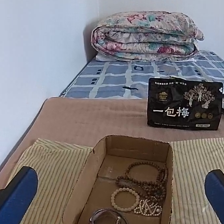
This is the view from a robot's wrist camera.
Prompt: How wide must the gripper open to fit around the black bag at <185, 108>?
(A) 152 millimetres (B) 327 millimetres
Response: (A) 152 millimetres

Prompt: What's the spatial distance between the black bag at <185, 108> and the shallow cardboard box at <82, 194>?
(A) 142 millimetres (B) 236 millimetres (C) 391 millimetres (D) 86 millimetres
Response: (C) 391 millimetres

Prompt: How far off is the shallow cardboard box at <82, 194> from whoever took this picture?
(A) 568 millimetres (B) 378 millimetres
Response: (B) 378 millimetres

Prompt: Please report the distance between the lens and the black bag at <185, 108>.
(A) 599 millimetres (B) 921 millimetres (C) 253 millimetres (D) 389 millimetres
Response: (A) 599 millimetres

